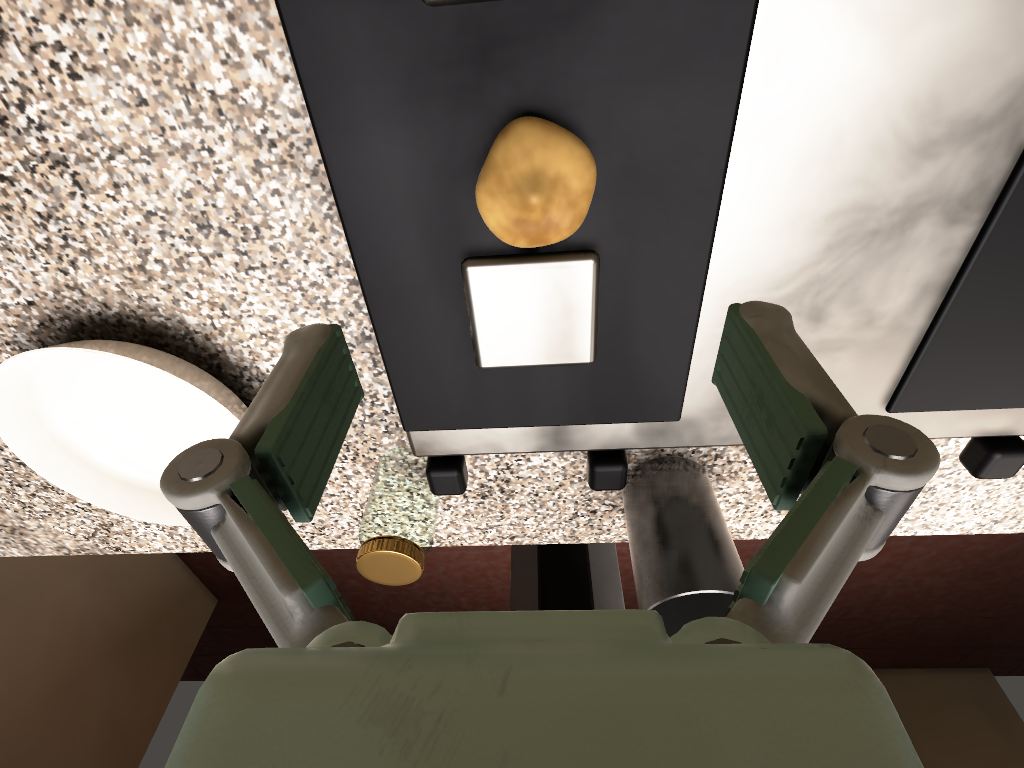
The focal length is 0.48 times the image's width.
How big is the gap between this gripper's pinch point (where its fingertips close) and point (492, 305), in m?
0.212

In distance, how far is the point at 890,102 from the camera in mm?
278

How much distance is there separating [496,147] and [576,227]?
0.061m

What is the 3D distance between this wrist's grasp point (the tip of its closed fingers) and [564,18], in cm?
20.7

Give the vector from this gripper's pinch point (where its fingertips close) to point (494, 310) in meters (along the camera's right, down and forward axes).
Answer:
(-0.017, -0.041, 0.209)

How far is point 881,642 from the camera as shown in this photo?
2773mm

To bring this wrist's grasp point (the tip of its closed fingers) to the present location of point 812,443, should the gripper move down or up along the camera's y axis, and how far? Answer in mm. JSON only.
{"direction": "down", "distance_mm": 20}

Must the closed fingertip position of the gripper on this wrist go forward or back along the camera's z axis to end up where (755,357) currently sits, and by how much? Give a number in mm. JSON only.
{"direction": "back", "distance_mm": 25}

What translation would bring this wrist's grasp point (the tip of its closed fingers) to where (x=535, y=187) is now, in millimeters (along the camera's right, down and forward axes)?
(7, -92, 126)

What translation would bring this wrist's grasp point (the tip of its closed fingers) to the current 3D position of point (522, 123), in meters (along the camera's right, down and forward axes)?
(0.000, -0.126, 0.130)

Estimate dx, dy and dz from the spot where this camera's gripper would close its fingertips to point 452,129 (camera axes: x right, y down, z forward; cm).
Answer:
(-3.8, -13.3, 14.9)

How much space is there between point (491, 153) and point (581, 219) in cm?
6.1

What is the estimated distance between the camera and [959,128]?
28.6 centimetres

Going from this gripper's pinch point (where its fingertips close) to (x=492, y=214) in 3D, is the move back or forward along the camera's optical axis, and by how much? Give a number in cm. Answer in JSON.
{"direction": "forward", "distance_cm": 14.6}

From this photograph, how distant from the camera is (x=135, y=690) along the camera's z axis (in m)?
2.094

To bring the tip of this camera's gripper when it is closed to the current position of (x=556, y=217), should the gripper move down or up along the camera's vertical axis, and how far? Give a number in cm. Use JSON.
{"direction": "up", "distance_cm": 8.2}

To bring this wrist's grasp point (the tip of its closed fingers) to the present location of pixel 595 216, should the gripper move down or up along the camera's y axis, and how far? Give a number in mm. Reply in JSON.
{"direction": "up", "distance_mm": 94}

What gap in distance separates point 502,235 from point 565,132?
62mm

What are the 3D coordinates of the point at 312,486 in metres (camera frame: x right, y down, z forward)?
(-0.044, 0.023, 0.114)

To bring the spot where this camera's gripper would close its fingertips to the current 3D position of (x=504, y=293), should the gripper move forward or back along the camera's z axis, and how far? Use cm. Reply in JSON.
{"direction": "forward", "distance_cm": 20.1}
